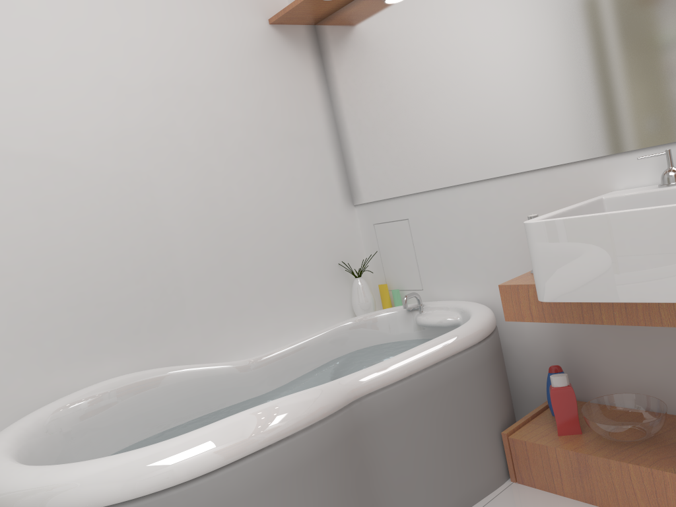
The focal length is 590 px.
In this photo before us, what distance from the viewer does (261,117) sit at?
2.60m

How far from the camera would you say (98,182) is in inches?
84.6

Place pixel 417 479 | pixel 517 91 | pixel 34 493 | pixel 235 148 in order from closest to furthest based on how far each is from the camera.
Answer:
pixel 34 493
pixel 417 479
pixel 517 91
pixel 235 148

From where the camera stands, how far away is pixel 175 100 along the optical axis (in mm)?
2352

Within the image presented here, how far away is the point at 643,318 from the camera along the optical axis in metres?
1.56

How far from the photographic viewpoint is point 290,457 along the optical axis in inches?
54.4

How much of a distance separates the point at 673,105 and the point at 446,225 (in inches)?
38.6

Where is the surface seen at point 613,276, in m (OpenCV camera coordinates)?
(0.66, 0.06, 1.40)

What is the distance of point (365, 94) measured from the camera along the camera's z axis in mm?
2659

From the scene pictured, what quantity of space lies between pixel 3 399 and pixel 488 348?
64.4 inches

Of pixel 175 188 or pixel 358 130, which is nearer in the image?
pixel 175 188

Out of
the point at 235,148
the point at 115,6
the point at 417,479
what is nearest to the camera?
the point at 417,479

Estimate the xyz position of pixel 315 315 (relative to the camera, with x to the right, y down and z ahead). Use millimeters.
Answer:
(-105, 289, 2712)

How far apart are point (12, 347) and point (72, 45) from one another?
3.57ft

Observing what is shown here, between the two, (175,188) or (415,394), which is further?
(175,188)

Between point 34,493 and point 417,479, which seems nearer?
point 34,493

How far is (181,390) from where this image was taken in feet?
6.92

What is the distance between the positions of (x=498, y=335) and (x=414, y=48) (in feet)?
3.90

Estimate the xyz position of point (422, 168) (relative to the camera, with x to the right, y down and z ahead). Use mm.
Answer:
(362, -362, 2497)

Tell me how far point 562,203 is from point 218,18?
63.1 inches

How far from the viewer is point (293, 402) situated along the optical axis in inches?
57.6

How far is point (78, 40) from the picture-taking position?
2.13 m

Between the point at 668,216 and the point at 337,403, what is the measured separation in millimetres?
922
